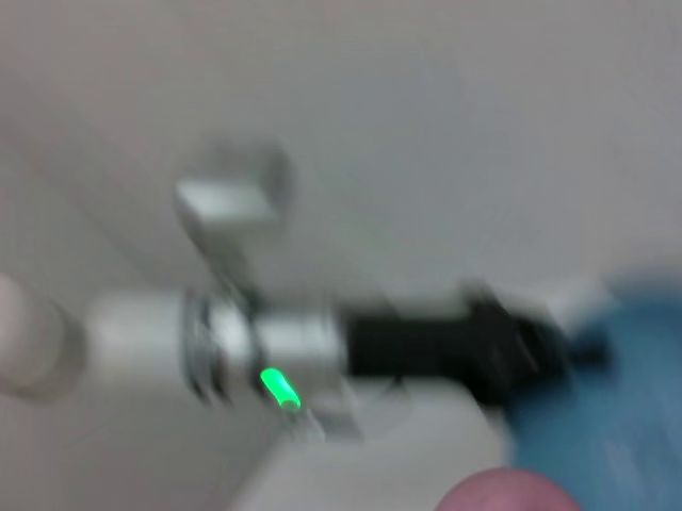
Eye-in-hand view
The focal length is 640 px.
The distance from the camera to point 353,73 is 611mm.
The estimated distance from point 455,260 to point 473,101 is 215mm.
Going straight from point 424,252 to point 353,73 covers 232mm.
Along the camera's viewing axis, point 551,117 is 533mm out.
